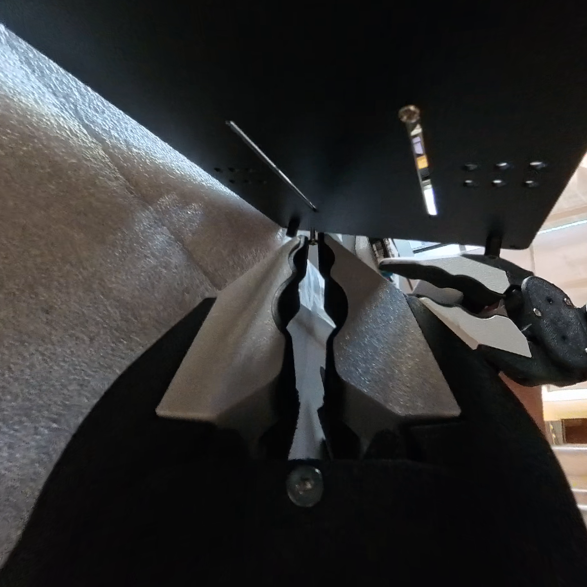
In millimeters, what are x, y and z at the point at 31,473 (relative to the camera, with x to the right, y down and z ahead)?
(-56, 38, 77)

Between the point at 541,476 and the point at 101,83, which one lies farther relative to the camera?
the point at 101,83

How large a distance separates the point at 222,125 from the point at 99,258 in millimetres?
54

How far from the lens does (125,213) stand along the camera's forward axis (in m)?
0.105

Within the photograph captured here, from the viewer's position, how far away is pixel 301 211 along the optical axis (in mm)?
158

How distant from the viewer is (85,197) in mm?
94

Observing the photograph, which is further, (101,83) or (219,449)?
(101,83)

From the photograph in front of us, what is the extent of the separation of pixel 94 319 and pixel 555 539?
10.8 cm

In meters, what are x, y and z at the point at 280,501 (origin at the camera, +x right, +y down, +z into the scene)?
(-0.002, 0.032, 0.052)

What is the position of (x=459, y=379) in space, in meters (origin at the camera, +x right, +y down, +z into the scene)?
(0.038, 0.019, 0.070)

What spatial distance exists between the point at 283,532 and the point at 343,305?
5.8 centimetres

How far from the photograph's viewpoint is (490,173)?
8.4 cm

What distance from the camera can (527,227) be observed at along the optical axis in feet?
0.361

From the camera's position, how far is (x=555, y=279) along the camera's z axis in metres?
3.693

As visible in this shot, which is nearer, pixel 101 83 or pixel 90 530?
pixel 90 530

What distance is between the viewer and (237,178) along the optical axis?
0.136 m

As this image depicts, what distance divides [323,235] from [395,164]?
4.9cm

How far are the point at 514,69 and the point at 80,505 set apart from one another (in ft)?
0.350

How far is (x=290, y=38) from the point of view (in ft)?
0.191

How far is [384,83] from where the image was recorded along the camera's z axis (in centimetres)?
6.3
